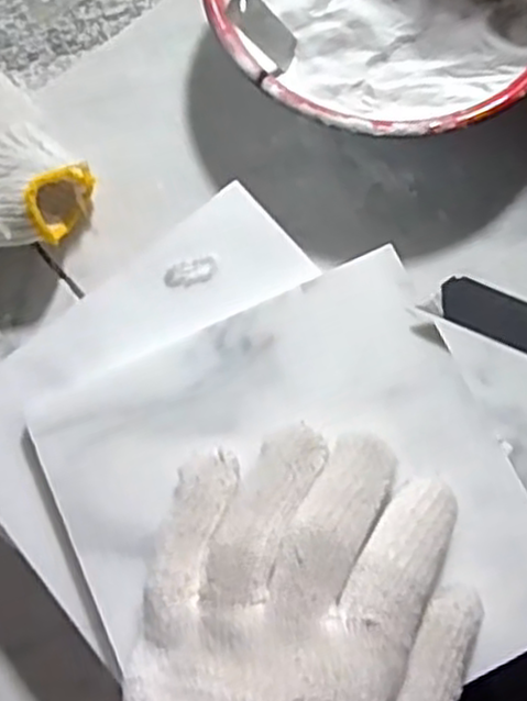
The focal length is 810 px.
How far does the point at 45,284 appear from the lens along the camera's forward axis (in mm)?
380

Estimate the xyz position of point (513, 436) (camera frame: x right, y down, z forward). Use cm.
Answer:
(11.0, 3.8, 35.5)

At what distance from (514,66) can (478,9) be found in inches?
1.35

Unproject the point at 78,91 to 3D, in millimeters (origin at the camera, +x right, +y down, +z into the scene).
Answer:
(-90, -126, 397)

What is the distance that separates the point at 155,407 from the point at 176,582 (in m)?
0.067

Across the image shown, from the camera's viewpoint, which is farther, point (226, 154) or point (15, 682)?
point (226, 154)

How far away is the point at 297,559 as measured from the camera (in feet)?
0.810

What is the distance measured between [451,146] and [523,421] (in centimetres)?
13.4

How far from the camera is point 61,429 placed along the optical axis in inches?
11.94

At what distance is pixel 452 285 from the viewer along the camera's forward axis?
0.973ft

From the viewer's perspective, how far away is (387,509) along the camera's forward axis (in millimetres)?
267

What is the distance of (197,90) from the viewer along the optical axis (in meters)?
0.400

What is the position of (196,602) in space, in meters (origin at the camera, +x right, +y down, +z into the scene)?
(-0.021, 0.079, 0.260)

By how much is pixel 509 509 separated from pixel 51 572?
0.543 feet

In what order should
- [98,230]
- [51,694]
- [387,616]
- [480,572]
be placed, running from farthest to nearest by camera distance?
[98,230] > [51,694] > [480,572] > [387,616]

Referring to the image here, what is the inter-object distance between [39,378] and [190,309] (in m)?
0.063

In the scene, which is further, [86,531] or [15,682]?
[15,682]

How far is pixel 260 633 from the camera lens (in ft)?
0.797

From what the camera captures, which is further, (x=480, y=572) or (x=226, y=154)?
(x=226, y=154)

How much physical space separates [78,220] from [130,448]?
0.134 meters

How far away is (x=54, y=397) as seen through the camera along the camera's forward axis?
0.310m

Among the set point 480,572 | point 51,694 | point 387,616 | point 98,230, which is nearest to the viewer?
point 387,616

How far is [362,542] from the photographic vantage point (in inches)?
10.10
